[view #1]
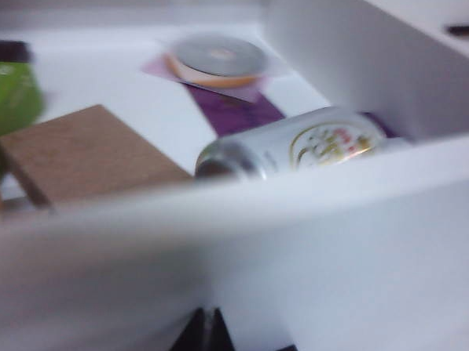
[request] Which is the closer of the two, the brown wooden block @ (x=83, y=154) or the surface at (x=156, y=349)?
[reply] The surface at (x=156, y=349).
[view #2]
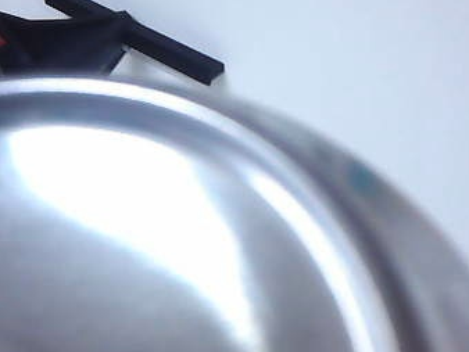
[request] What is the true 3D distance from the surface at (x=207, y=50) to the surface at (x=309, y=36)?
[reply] 7.7 centimetres.
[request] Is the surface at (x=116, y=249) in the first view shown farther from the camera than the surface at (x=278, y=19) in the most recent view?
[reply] No.
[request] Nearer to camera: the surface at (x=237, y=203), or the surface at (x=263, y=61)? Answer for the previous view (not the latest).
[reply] The surface at (x=237, y=203).
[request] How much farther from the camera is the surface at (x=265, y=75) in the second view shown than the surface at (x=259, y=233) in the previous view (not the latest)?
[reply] 25.0 centimetres.
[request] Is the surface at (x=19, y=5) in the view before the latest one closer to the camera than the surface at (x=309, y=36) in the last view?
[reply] No.
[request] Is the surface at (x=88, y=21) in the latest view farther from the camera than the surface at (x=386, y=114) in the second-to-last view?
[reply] Yes.
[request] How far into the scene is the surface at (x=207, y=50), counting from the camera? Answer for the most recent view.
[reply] 36.2 centimetres.
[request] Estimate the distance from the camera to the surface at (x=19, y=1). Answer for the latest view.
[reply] 47.3 centimetres.
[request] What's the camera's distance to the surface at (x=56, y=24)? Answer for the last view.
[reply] 37.1 centimetres.
